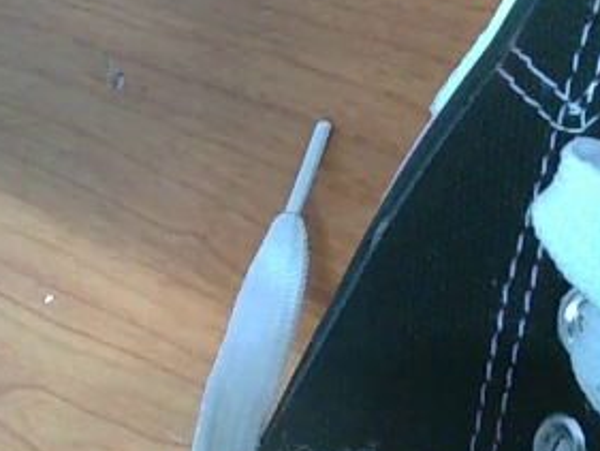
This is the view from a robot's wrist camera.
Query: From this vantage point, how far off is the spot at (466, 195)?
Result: 4.3 inches
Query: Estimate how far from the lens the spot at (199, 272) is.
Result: 6.6 inches
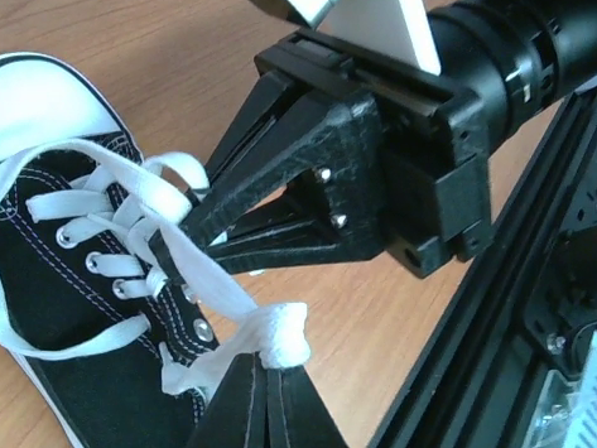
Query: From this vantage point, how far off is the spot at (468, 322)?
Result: 14.7 inches
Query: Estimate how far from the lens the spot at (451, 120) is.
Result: 5.4 inches
